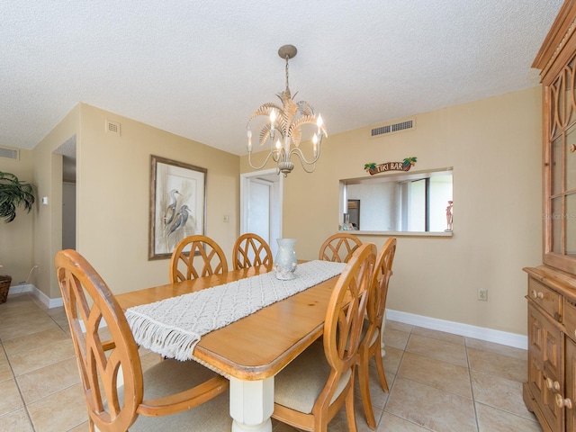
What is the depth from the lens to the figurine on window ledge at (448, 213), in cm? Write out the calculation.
Edge pixels: (449, 200), (448, 231)
Physical size across the line of sight ≈ 33.2 cm
Size in the image = √((449 - 448)² + (231 - 200)²) = 31 px
Focal length ≈ 250 px
Depth = focal length × physical size / size in the image = 250 × 33.2 / 31 = 267.7 cm
